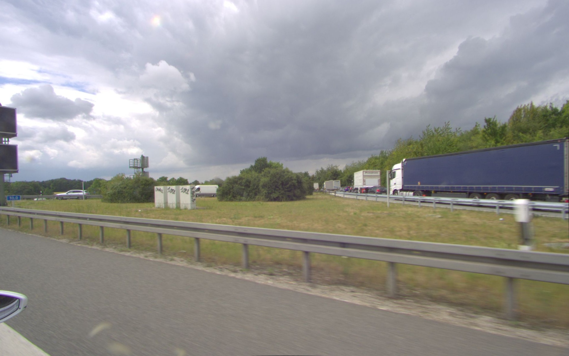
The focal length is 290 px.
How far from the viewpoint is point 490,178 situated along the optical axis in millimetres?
19851

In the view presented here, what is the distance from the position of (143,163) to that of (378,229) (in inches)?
1703

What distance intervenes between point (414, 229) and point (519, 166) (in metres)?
12.7

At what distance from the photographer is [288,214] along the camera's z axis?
16260 millimetres

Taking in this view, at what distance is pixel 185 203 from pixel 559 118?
3575 centimetres

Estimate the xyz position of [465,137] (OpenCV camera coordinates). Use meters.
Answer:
(21.17, -5.17, 34.15)

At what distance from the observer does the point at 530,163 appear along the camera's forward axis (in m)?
17.5

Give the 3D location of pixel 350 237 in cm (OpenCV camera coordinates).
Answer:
(204, 163, 909)

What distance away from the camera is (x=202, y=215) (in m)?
16.7

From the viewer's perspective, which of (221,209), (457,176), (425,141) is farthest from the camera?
(425,141)

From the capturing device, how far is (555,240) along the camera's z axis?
8.83 m

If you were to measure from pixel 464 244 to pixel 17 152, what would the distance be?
2457 cm

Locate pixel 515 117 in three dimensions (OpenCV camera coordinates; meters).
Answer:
(24.69, -6.81, 31.10)

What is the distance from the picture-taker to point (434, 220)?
12.6m

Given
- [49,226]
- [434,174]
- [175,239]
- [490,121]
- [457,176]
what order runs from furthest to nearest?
[490,121], [434,174], [457,176], [49,226], [175,239]

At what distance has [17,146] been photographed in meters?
18.5

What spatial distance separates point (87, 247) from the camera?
7.45 metres

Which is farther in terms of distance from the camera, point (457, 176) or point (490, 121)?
point (490, 121)

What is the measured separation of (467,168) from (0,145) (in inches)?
1238

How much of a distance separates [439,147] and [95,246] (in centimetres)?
3638

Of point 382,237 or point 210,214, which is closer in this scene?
point 382,237

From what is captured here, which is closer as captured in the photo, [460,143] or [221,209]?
[221,209]

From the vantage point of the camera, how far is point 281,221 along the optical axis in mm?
14022
